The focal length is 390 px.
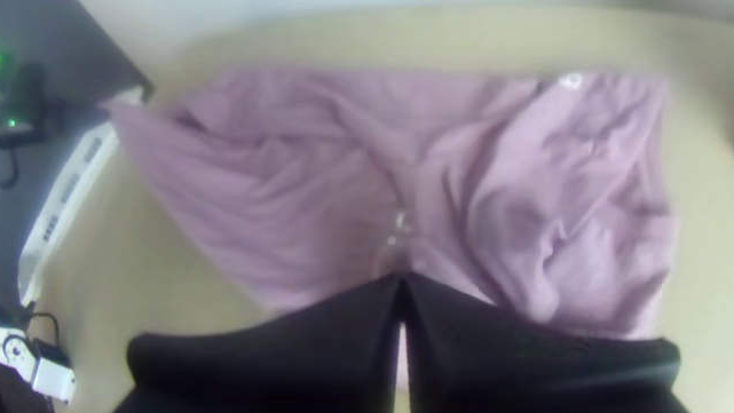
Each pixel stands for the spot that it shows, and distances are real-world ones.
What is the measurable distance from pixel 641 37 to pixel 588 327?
0.299 m

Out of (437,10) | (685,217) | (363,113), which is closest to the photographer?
(685,217)

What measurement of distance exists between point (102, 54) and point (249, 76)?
1.321m

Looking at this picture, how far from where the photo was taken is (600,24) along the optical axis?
33.1 centimetres

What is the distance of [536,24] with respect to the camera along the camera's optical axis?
370 mm

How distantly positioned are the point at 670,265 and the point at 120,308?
575 mm

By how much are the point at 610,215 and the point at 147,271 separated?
0.495m

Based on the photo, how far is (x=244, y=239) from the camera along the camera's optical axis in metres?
0.373

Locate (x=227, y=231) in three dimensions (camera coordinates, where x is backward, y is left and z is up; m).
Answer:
(-0.384, 0.143, -0.027)

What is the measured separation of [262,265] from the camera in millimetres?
348

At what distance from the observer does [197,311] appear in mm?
364

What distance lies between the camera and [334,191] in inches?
14.06

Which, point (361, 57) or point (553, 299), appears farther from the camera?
point (361, 57)

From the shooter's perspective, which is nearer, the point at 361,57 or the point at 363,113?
the point at 363,113

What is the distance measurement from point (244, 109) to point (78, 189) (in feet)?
1.626

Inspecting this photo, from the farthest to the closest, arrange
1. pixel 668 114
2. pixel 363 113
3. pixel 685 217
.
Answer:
pixel 363 113
pixel 668 114
pixel 685 217

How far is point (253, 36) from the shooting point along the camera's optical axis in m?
0.661

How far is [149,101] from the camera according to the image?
2.445 ft

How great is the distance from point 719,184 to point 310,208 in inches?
13.72

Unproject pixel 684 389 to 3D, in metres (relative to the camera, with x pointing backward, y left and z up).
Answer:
(-0.161, -0.187, -0.118)

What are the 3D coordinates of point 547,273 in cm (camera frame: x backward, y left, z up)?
(-24.3, -12.0, -4.7)

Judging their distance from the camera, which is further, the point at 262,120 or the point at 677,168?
the point at 262,120

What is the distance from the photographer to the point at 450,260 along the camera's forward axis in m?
0.263
